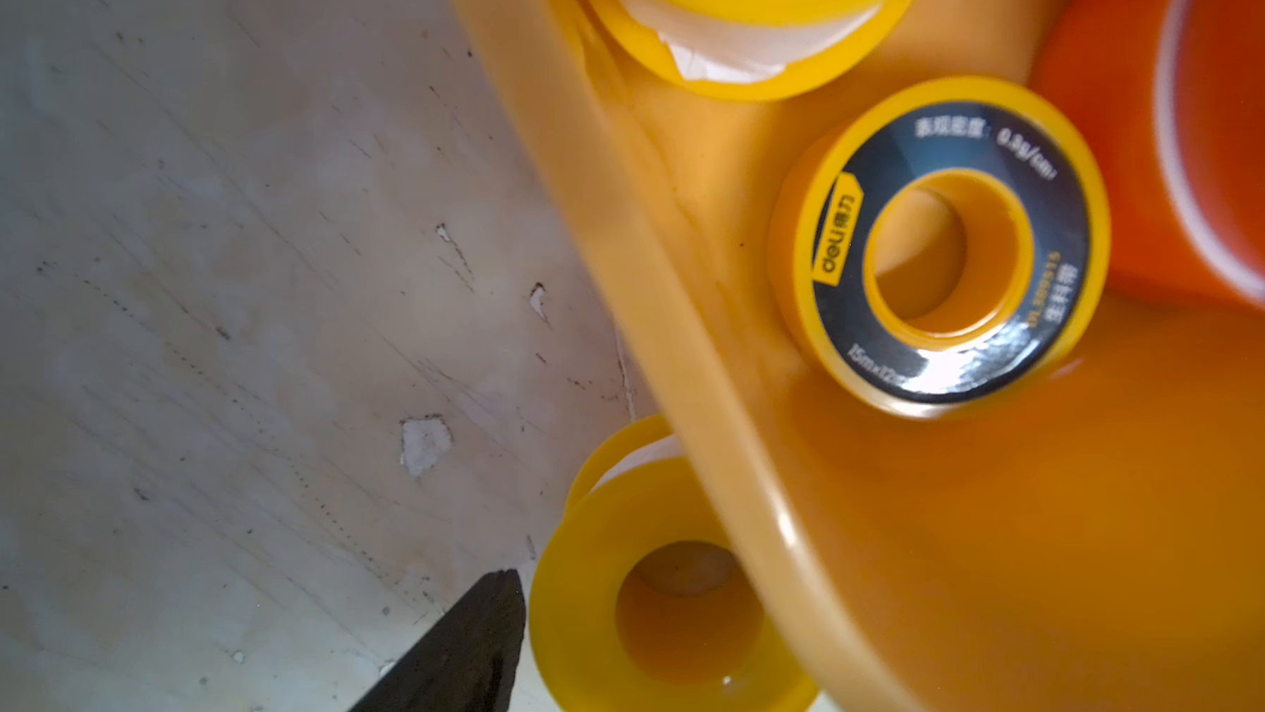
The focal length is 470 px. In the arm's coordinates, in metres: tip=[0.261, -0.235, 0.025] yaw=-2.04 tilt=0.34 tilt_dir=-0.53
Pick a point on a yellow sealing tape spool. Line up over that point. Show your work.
Yellow sealing tape spool: at (938, 249)
Where the gripper would land: (679, 569)
Offset right in the picture ≈ 0.052 m
Offset up in the picture ≈ 0.066 m
Picture right, in the arm's axes = (cos(yaw), sin(yaw)) = (cos(-2.04), sin(-2.04)) = (-0.452, -0.892)
Picture up, in the arm's axes = (-sin(yaw), cos(yaw)) = (0.892, -0.452)
Move = offset right × picture right + offset up × picture up = 0.052 × (-0.452, -0.892) + 0.066 × (0.892, -0.452) = (0.035, -0.076) m
Goal = tip + move = (0.261, -0.235) + (0.035, -0.076) = (0.296, -0.311) m
Length of the move = √(0.035² + (-0.076)²) = 0.084 m
Lined up before the move (within 0.02 m)? 0.084 ≥ 0.02, so no
